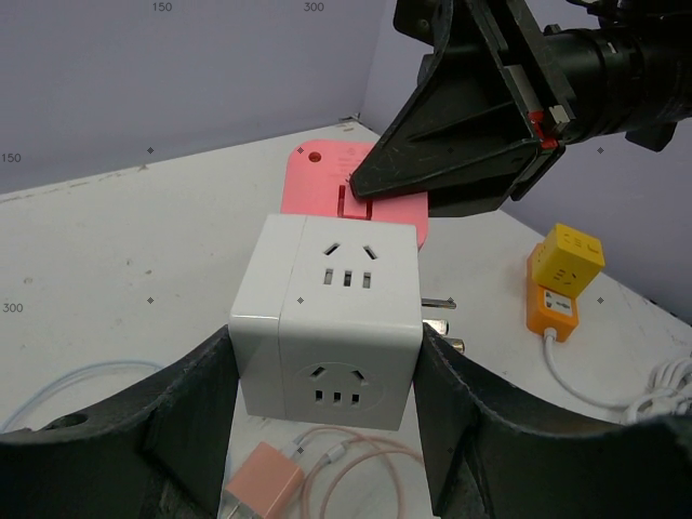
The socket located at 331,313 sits 126 mm from the camera.
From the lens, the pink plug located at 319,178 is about 193 mm away.
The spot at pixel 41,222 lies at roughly 472 mm from the camera.
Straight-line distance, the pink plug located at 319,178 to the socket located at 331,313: 86 mm.
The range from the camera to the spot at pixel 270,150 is 708 mm.
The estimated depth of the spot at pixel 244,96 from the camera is 705 mm.
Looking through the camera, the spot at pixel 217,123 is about 700 mm away.
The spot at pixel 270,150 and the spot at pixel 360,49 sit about 303 mm from each other.
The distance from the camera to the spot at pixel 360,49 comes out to 827 mm.
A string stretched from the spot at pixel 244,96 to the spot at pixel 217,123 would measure 65 mm.
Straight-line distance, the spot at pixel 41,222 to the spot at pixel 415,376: 505 mm.
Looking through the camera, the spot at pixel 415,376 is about 143 mm away.
